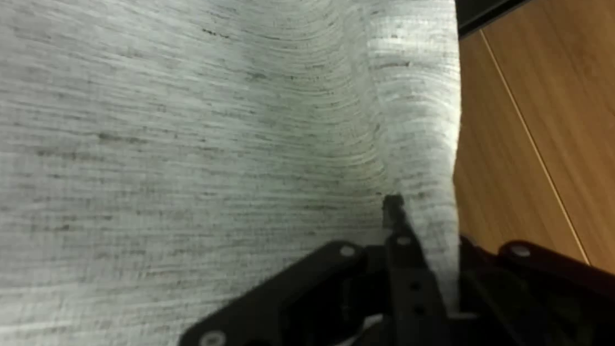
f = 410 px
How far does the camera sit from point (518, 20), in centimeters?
97.9 cm

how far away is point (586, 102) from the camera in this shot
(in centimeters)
86.6 cm

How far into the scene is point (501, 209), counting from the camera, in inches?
40.5 in

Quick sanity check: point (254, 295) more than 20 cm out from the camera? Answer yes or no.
no

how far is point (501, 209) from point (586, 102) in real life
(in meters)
0.320 m

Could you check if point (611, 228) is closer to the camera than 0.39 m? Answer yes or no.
no

